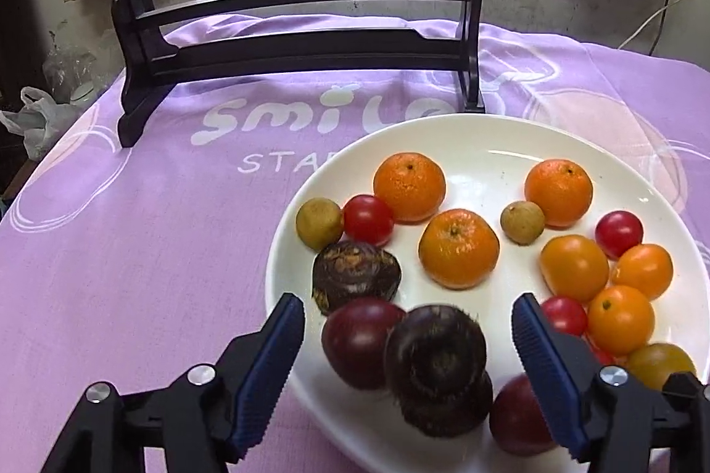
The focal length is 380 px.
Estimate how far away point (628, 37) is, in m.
0.863
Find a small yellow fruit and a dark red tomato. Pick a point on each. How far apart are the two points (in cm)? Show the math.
Small yellow fruit: pixel (321, 218), depth: about 20.0 cm
Dark red tomato: pixel (369, 221), depth: about 21.0 cm
Difference across the image: about 2.5 cm
Depth difference = 21.0 - 20.0 = 1.0 cm
Straight-line distance = sqrt(difference across the image^2 + depth difference^2) = sqrt(2.5^2 + 1.0^2) = 2.7 cm
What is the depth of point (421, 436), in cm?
14.5
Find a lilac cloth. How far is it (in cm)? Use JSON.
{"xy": [122, 271], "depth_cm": 20.3}
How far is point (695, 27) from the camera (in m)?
0.788
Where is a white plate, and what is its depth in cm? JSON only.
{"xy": [485, 154], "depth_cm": 27.0}
